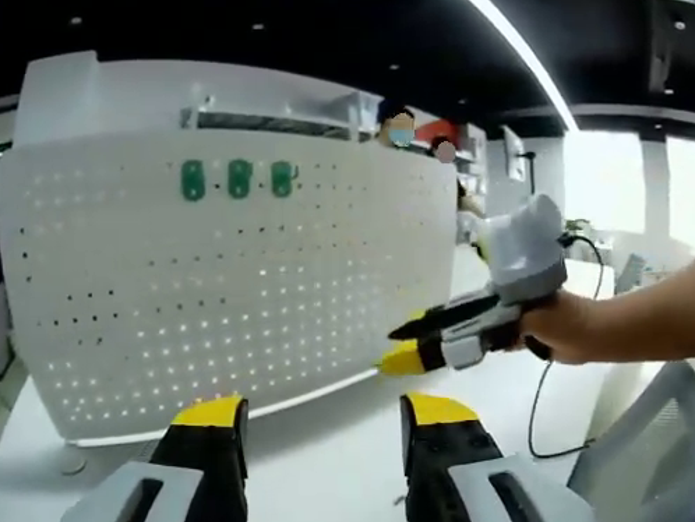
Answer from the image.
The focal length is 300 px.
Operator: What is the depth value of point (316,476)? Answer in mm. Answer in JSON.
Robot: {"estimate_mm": 266}
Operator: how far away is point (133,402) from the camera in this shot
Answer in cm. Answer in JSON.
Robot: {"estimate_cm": 25.7}
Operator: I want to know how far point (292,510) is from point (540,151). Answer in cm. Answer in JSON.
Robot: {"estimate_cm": 598.0}
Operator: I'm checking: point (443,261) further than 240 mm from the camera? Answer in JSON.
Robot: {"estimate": true}
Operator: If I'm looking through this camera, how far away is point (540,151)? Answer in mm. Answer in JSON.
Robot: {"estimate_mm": 4370}
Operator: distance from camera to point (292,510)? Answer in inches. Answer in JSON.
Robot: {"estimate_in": 8.5}
